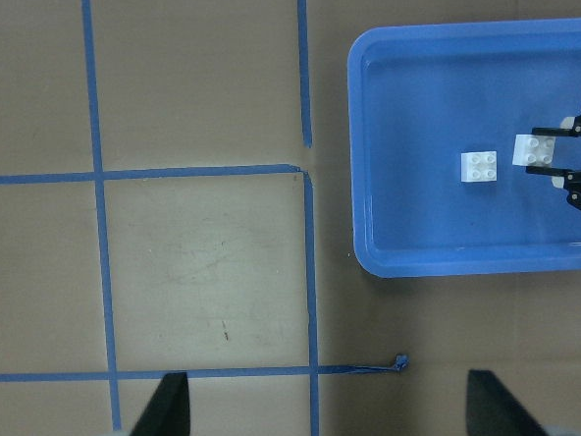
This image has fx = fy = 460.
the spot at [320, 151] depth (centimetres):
51.7
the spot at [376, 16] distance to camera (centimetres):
50.1
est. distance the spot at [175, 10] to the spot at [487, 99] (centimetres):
36.2
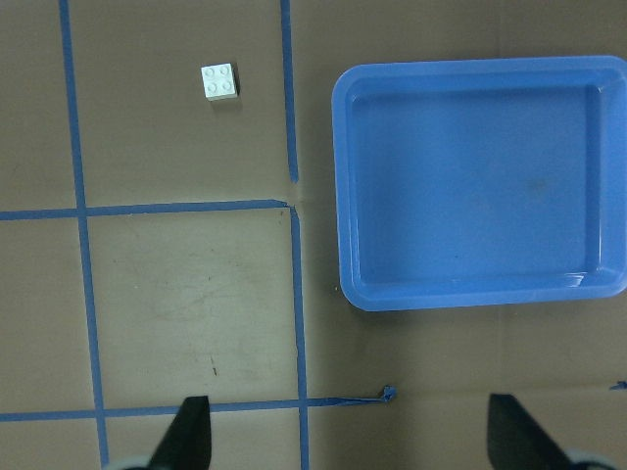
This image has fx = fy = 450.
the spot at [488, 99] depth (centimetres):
51.3
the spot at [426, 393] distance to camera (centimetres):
54.8
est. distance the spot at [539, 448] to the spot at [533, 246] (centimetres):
46.7
